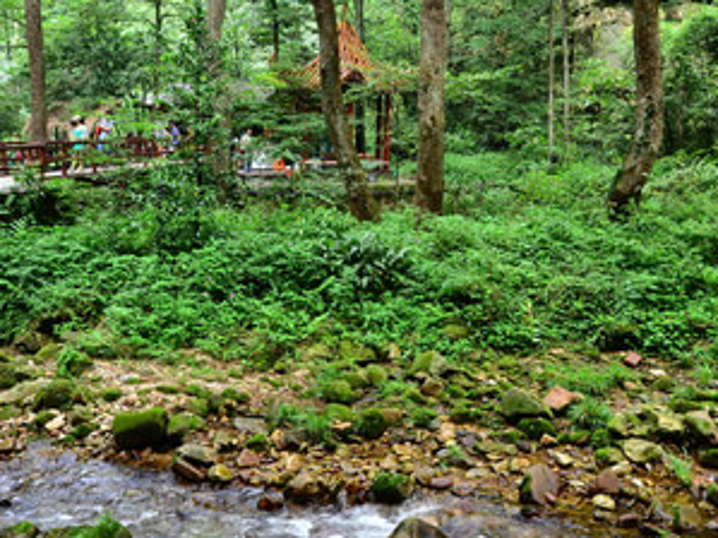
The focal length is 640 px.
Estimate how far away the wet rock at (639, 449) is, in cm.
546.1
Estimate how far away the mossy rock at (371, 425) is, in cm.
600.4
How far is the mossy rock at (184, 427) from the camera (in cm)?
613.3
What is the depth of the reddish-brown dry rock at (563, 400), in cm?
624.6
